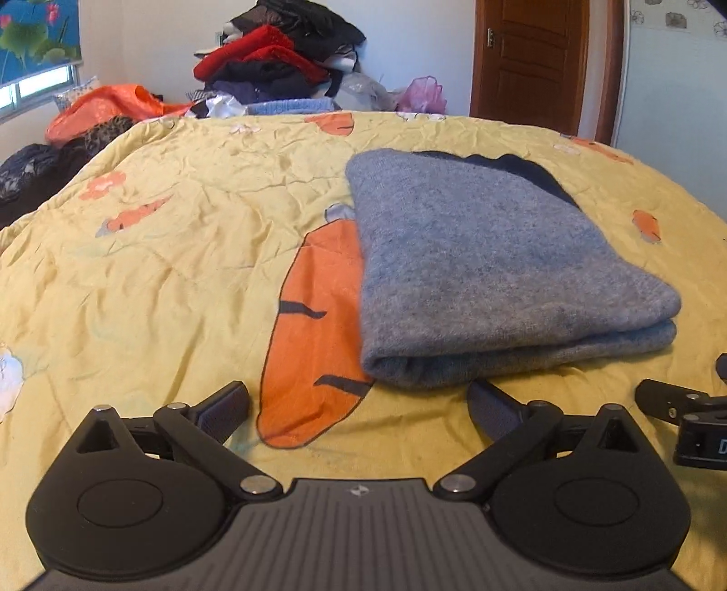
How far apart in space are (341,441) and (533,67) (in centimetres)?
264.7

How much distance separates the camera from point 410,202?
0.638ft

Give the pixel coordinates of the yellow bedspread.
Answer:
(182,255)

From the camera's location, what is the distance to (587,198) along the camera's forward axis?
1.072 ft

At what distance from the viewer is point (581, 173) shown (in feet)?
1.329

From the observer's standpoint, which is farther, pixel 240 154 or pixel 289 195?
pixel 240 154

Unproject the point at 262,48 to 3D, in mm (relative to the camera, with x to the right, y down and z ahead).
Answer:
(-461, -1218, 1252)

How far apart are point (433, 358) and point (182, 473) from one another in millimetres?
113

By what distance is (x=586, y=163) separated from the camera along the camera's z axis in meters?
0.456

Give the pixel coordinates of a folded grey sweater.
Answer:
(495, 268)

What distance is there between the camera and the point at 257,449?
0.411 feet

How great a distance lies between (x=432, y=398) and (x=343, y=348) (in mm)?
49

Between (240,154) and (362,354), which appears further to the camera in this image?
(240,154)

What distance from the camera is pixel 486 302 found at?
157 mm

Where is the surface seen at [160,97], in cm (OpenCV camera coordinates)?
(-151.8, -156.6, 192.7)

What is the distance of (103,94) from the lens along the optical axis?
2.044 feet

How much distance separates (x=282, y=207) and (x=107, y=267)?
0.537ft

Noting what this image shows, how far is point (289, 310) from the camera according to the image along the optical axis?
187 millimetres

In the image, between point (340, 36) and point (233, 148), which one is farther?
point (340, 36)
